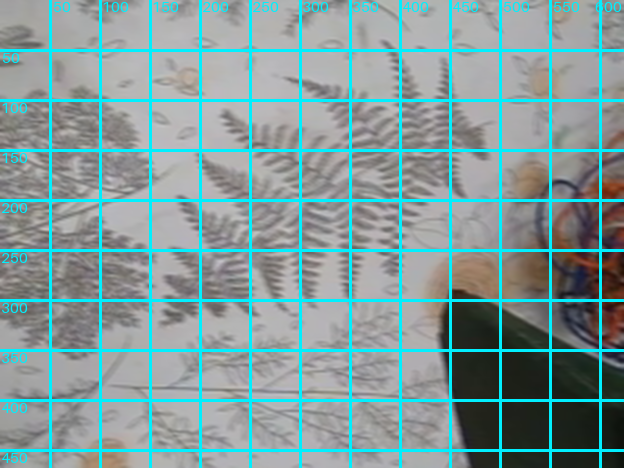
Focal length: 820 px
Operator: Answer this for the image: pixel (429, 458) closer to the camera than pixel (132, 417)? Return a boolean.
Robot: false
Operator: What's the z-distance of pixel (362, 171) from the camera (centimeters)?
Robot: 34.4 cm
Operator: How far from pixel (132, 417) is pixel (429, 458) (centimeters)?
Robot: 14.4 cm
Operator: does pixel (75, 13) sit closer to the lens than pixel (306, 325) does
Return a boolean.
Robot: true
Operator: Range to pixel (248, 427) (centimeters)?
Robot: 35.4 cm
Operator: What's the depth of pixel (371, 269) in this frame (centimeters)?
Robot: 35.6 cm
